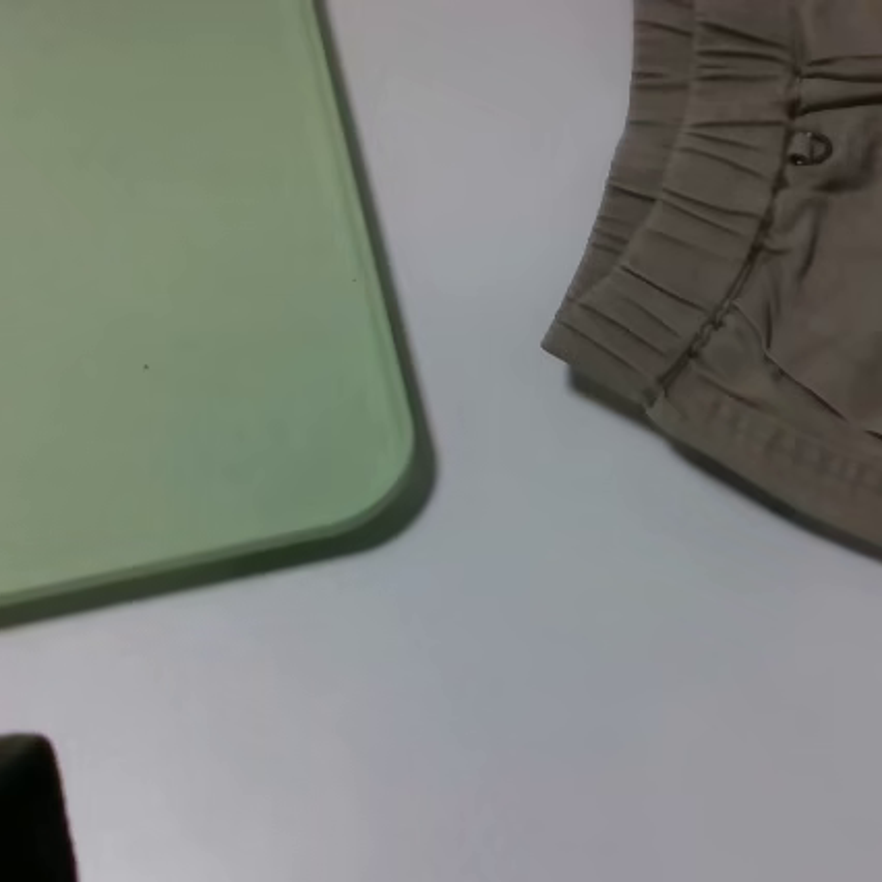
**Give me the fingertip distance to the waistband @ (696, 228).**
340 millimetres from the fingertips.

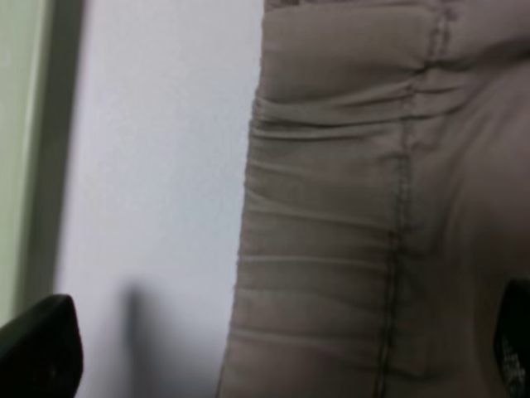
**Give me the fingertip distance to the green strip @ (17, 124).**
89 millimetres from the fingertips.

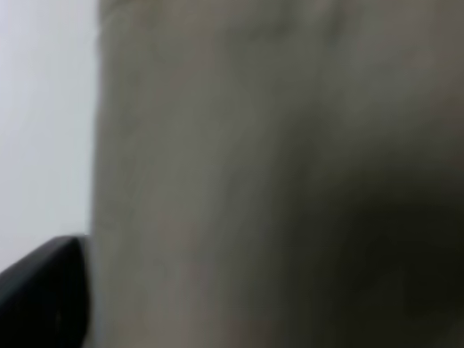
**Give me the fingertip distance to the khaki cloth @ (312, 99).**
41 millimetres from the fingertips.

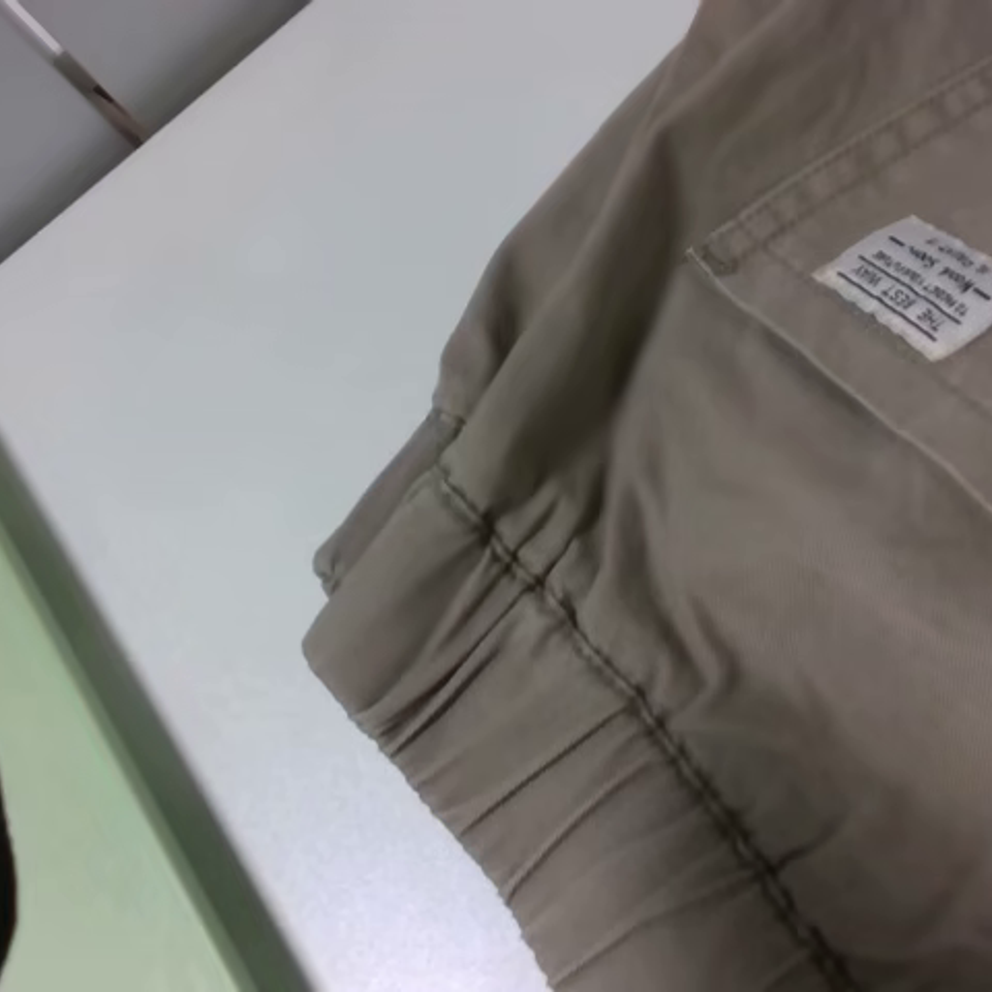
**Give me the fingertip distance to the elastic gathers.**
99 millimetres from the fingertips.

